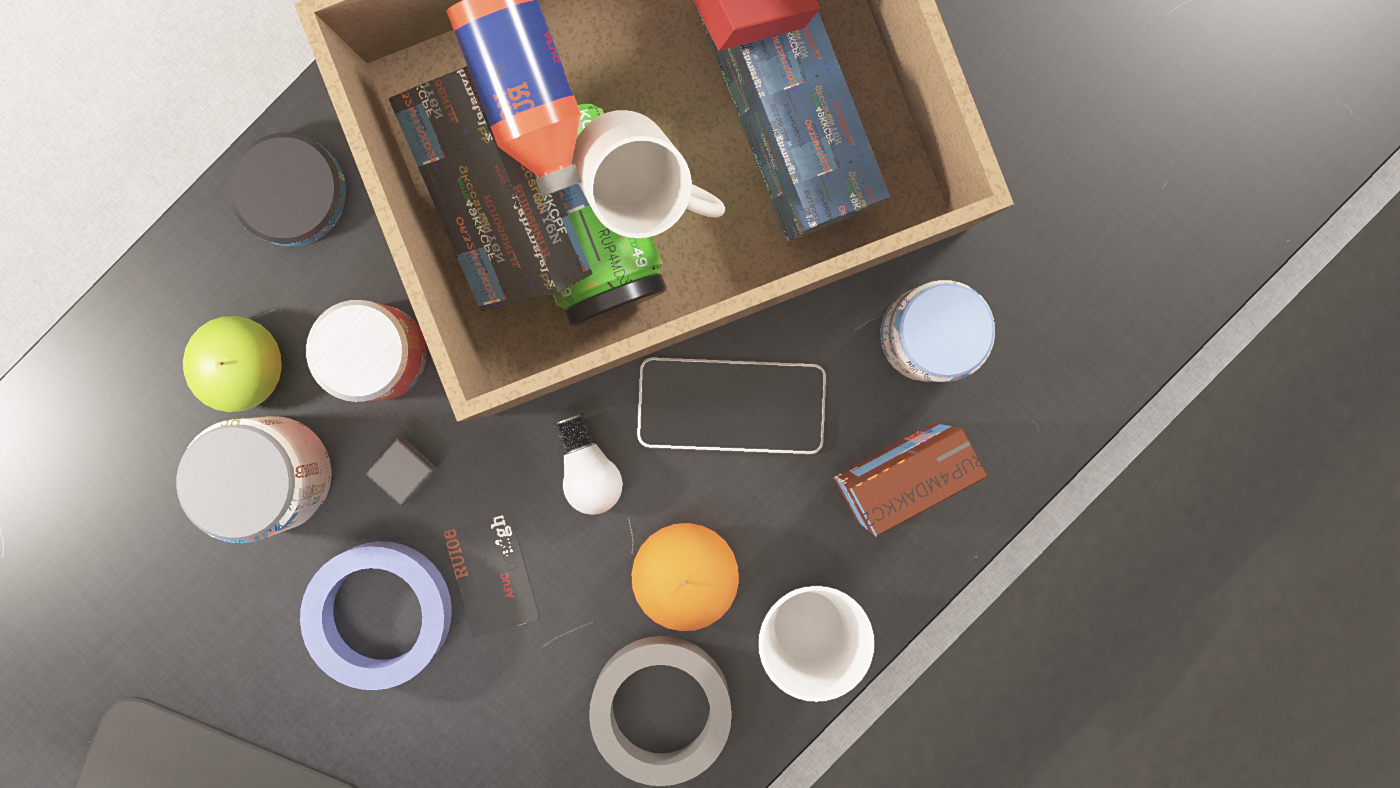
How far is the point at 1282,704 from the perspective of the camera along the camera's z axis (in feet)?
4.45

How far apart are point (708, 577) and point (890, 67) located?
1.379 feet

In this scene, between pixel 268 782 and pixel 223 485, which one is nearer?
pixel 223 485

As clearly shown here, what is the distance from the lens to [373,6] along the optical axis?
138.9 centimetres

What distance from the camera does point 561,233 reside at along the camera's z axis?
1460mm

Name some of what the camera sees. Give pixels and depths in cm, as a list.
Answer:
- cup (816, 643): 156.2 cm

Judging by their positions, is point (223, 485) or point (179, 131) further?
point (179, 131)

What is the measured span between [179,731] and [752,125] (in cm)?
64.3

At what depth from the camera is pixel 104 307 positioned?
1.56 m

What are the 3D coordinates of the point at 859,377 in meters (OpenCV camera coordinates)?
(0.124, -0.013, 1.564)

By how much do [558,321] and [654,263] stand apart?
108 mm

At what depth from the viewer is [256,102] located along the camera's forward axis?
7.805 ft

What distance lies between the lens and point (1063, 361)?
156.5cm

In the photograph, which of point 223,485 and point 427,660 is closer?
point 223,485

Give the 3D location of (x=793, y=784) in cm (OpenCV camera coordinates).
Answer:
(11.1, 46.4, 238.6)

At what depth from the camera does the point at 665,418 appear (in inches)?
61.26

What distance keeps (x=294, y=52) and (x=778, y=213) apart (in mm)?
1033

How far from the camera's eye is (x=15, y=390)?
5.128ft
